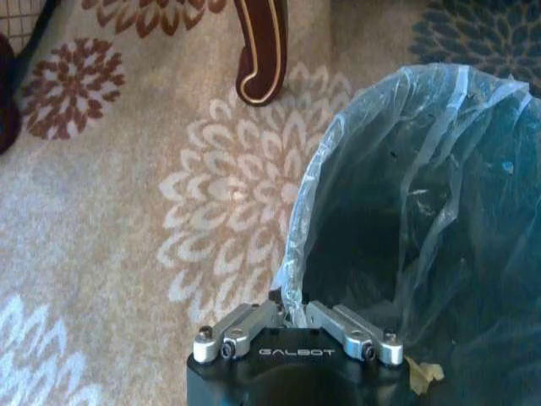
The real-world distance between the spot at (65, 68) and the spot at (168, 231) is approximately 42.6 cm.
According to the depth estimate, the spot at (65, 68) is 60.6 cm from the camera.
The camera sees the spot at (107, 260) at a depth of 42.8 cm.
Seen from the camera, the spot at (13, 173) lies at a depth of 50.1 cm.
